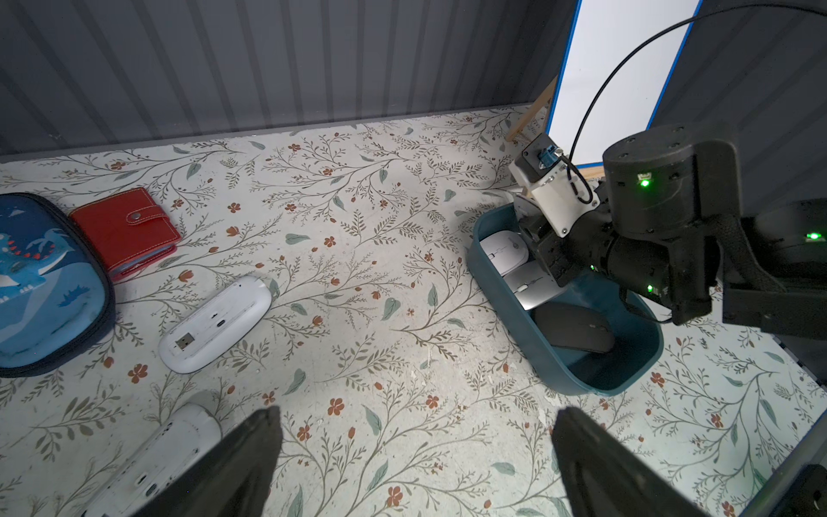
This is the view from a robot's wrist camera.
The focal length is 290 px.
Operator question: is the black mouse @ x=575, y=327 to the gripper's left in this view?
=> no
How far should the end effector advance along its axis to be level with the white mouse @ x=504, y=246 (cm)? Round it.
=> 31 cm
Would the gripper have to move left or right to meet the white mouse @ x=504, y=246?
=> right
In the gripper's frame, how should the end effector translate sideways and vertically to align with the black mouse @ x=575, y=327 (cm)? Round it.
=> 21 cm to the right / 16 cm down
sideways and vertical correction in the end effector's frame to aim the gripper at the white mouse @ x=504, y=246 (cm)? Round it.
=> 13 cm to the right / 9 cm down
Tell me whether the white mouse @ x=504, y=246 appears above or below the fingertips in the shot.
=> above
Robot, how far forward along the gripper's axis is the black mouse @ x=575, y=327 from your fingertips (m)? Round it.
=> 0.24 m
